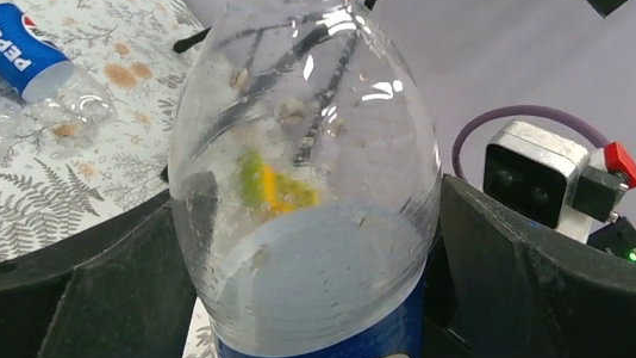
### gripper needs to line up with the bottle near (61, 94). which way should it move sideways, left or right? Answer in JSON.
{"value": "left"}

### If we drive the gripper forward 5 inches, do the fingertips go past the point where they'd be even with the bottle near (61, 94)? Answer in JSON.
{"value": false}

